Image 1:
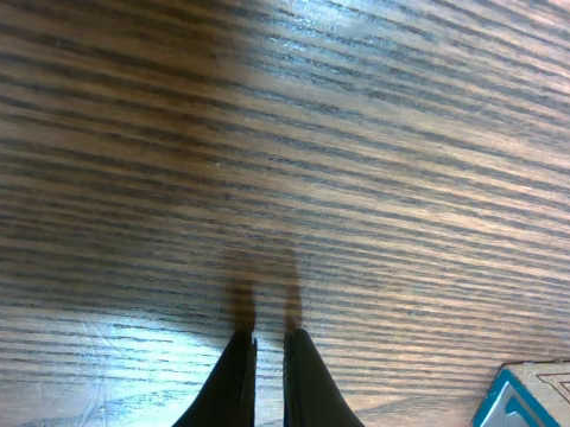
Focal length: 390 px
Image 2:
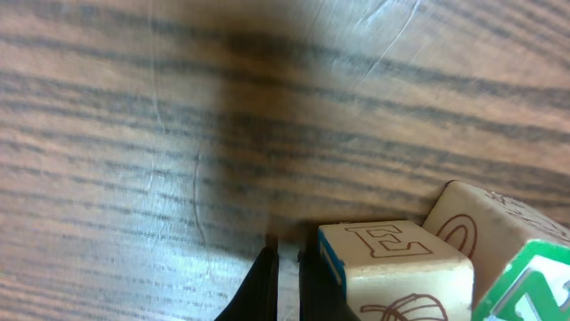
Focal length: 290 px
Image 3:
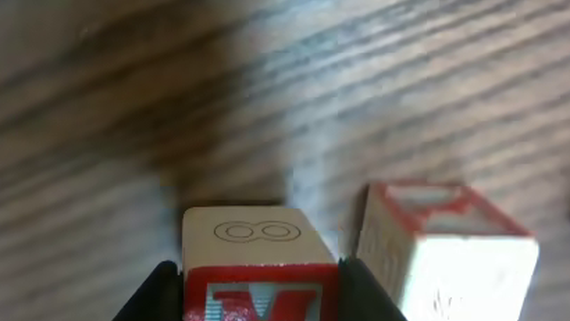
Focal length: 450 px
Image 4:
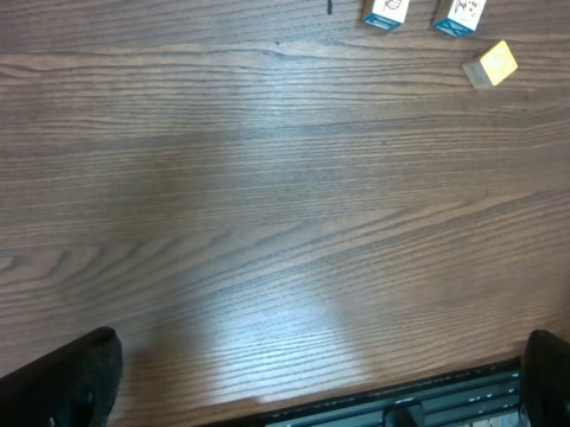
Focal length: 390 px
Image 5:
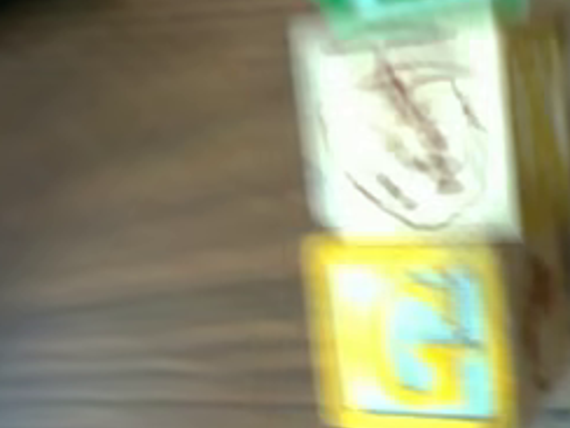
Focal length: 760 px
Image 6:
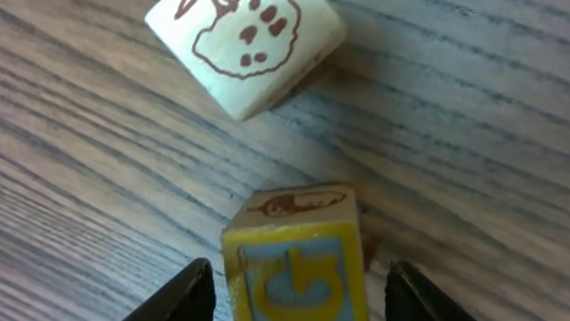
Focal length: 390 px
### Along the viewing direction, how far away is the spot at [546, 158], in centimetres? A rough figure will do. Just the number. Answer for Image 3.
13

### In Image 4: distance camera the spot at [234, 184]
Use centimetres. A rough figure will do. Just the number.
36

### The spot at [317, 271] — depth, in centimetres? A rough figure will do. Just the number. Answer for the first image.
9

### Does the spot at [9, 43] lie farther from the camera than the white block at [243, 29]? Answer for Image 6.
Yes.

